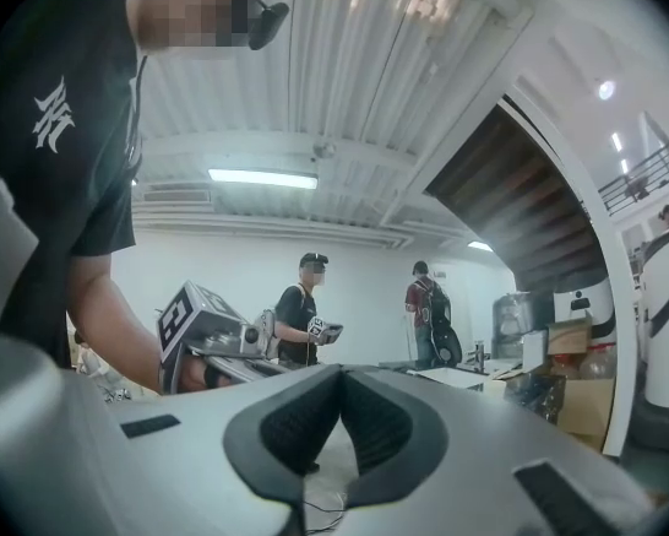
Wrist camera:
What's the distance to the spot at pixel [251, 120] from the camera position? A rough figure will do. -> Approximately 146 centimetres.
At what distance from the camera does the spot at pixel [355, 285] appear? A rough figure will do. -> Roughly 301 centimetres.
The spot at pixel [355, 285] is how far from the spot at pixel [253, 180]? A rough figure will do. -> It's about 210 centimetres.
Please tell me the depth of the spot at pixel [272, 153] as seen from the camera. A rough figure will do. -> The camera is 184 centimetres from the spot at pixel [272, 153].
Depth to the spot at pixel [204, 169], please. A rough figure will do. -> Roughly 198 centimetres.
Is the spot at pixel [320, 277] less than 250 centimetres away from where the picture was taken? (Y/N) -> Y
